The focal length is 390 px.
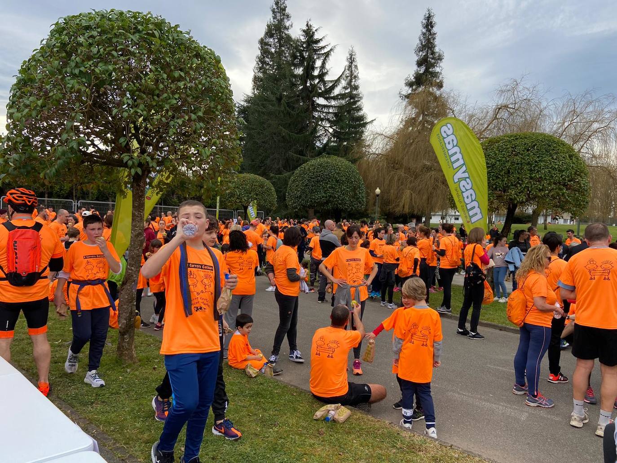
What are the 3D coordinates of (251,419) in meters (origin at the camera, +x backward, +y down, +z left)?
(-3.99, 1.91, 0.58)

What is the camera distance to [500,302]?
35.7 feet

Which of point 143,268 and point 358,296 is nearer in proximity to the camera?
point 143,268

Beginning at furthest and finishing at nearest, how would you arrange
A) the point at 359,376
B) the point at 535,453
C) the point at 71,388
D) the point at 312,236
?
the point at 312,236 → the point at 359,376 → the point at 71,388 → the point at 535,453

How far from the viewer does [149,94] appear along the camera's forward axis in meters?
4.37

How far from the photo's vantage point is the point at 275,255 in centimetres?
605

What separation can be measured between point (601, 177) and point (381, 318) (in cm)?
1731

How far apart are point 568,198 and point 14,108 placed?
15131mm

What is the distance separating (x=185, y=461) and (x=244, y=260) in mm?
3258

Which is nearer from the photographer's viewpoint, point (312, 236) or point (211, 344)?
point (211, 344)

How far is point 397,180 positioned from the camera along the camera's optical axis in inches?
1000

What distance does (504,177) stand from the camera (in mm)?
13797

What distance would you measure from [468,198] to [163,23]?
8598mm

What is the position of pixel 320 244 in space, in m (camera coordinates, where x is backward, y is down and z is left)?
(-9.32, 0.32, -0.29)

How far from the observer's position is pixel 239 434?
361 centimetres

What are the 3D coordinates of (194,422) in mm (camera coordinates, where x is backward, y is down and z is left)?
(-2877, 1401, 837)

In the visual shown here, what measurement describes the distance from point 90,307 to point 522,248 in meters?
12.4

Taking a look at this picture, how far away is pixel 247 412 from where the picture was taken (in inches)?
163

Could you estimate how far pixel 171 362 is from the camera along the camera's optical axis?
2721 millimetres

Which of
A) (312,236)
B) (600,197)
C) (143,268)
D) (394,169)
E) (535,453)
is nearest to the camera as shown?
(143,268)

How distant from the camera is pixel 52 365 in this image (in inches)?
203

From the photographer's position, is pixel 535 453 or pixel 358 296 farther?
pixel 358 296

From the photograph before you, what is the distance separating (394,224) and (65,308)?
1161 inches
